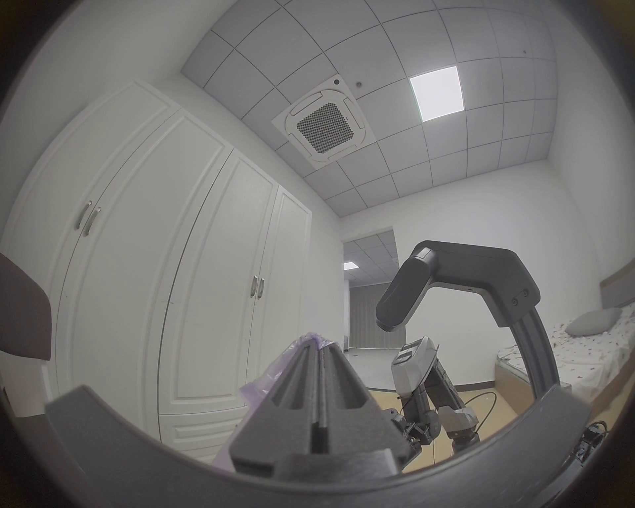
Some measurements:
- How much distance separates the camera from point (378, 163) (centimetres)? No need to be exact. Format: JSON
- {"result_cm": 212}
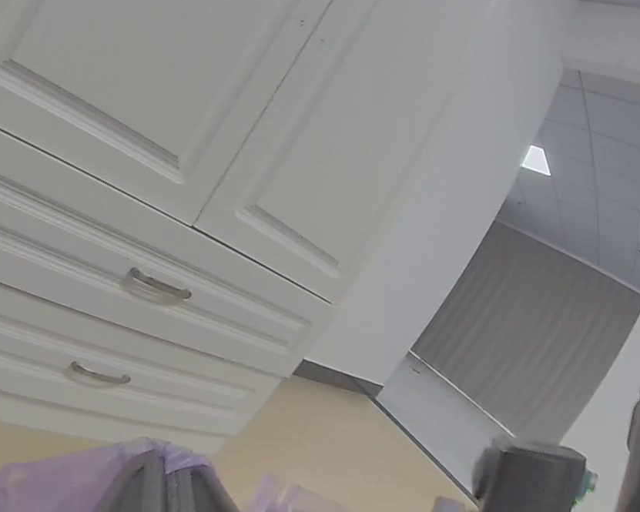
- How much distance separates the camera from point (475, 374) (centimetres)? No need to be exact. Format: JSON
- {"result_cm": 617}
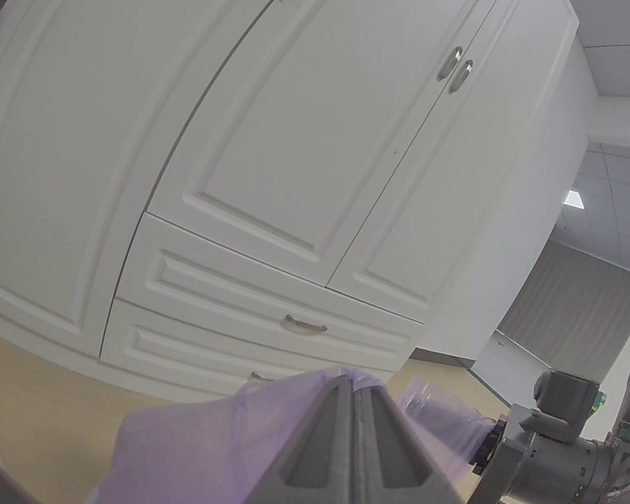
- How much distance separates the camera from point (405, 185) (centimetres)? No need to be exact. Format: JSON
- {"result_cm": 59}
